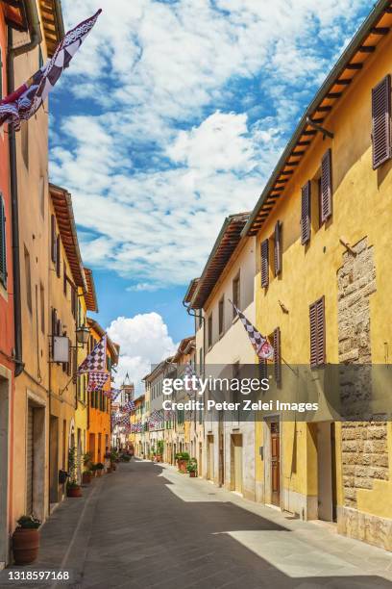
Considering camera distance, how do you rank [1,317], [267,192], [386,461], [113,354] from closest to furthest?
[1,317], [386,461], [267,192], [113,354]

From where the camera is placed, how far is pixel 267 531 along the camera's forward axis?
15164mm

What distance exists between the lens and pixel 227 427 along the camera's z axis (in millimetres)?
28672

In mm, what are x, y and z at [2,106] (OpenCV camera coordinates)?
(-1921, -1864, 7484)

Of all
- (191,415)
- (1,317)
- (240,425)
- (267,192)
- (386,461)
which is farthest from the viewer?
(191,415)

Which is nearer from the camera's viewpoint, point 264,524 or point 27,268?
point 27,268

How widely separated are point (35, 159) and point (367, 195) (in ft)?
21.0

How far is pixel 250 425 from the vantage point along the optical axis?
2389 centimetres

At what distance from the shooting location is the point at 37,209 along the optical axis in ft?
50.3

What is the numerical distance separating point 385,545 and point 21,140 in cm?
883

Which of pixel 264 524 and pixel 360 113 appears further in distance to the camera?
pixel 264 524

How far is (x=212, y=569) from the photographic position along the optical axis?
1089cm

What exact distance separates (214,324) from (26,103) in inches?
1008

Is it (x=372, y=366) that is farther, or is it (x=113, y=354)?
(x=113, y=354)

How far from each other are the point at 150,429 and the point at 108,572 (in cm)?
6551

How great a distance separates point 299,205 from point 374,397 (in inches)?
255

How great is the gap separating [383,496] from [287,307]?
743cm

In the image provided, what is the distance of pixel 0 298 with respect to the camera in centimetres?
1001

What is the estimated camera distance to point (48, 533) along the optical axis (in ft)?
49.6

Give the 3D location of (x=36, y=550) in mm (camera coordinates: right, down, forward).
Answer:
(-2358, 3774, 11117)

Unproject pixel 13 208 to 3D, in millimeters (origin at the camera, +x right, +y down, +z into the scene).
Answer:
(-2676, -1264, 11086)

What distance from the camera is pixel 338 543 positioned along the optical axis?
13156 mm

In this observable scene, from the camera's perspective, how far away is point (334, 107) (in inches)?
571
